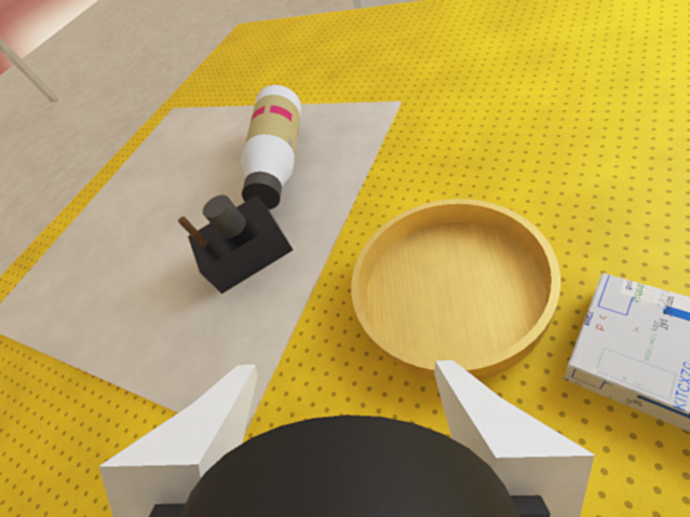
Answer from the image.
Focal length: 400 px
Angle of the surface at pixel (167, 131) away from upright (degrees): 90 degrees
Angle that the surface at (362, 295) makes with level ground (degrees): 83 degrees
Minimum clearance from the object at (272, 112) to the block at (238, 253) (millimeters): 5 millimetres
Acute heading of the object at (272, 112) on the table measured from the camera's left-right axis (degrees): 89 degrees
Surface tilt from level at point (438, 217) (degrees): 86 degrees
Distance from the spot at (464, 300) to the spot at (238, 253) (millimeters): 153 millimetres
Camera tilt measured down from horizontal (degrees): 50 degrees
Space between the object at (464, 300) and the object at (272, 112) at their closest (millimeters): 92 millimetres
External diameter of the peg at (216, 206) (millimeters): 21 millimetres
